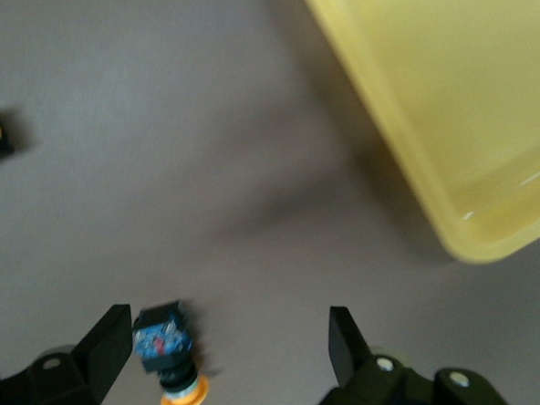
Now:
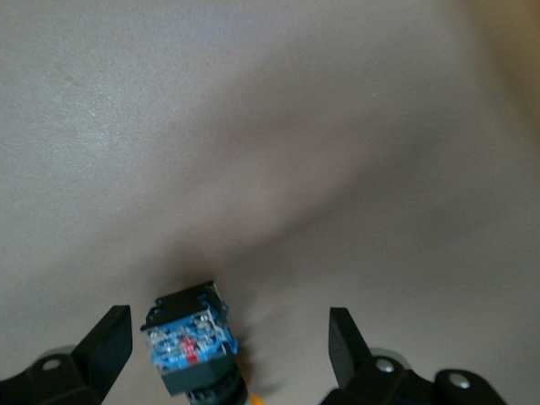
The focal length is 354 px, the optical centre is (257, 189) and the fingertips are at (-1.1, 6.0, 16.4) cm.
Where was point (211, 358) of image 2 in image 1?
[172, 352]
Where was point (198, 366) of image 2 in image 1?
[164, 356]
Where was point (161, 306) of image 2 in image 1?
[143, 316]
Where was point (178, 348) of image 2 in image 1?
[152, 344]
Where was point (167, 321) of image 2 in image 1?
[147, 326]
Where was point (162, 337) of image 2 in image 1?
[143, 336]
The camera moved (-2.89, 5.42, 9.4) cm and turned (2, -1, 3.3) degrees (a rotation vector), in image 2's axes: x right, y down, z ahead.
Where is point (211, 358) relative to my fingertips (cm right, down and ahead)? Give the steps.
Same point in image 1: (172, 352)
Lens distortion: small
Without the rotation = (172, 352) rotated by (-2, 1, -3.3) degrees = (187, 371)
Disparity in x = 187 − 211 = -24 px
Pixels from centre = 187 − 257 = -70 px
Depth = (focal length × move right − pixels from centre × move ahead) / disparity = (354 × (-2.89) − (-70) × 9.4) / (-24) = (-1023.06 − (-658)) / (-24) = -365.06 / (-24) = 15.2 cm
Right of the camera = (x − centre x) × depth / focal length = (211 − 257) × 15.2 / 354 = -2.0 cm
Down from the camera = (y − centre y) × depth / focal length = (358 − 189) × 15.2 / 354 = 7.3 cm
Offset = (right, down, depth) − fingertips = (-2.0, 7.3, 15.2) − (-1.1, 6.0, 16.4) = (-0.9, 1.3, -1.2) cm
Between the fingers? maybe
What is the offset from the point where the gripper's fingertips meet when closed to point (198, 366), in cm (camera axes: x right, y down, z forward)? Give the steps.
Same point in image 1: (164, 356)
Lens distortion: small
Without the rotation = (164, 356) rotated by (-2, 1, -3.3) degrees = (179, 376)
Disparity in x = 179 − 198 = -19 px
Pixels from centre = 179 − 257 = -78 px
Depth = (focal length × move right − pixels from centre × move ahead) / disparity = (354 × (-2.89) − (-78) × 9.4) / (-19) = (-1023.06 − (-733.2)) / (-19) = -289.86 / (-19) = 15.3 cm
Right of the camera = (x − centre x) × depth / focal length = (198 − 257) × 15.3 / 354 = -2.6 cm
Down from the camera = (y − centre y) × depth / focal length = (366 − 189) × 15.3 / 354 = 7.6 cm
Offset = (right, down, depth) − fingertips = (-2.6, 7.6, 15.3) − (-1.1, 6.0, 16.4) = (-1.5, 1.6, -1.1) cm
Between the fingers? maybe
